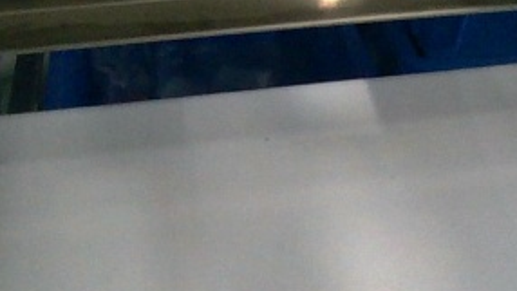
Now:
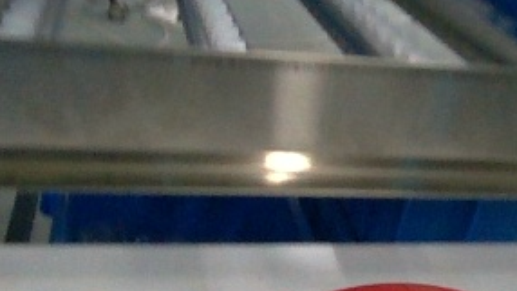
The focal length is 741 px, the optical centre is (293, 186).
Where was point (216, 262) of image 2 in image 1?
[206, 123]
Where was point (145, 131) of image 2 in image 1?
out of view
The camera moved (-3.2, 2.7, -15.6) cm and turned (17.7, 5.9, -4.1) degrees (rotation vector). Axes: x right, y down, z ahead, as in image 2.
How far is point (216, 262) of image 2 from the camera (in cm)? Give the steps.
In image 1: (206, 123)
Lens distortion: small
Corrected for the turn = (206, 123) rotated by (-17.7, -5.9, 4.1) degrees = (121, 347)
Disparity in x = 121 - 216 = -95 px
Pixels from centre = 121 - 293 = -172 px
Depth = (focal length · move right - pixels from centre · move ahead) / disparity = (741 · (-3.2) - (-172) · (-15.6)) / (-95) = (-2371.2 - 2683.2) / (-95) = -5054.4 / (-95) = 53.2 cm
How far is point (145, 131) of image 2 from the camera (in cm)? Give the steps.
In image 1: out of view, so can't triangulate
Estimated depth ≈ 44.5 cm
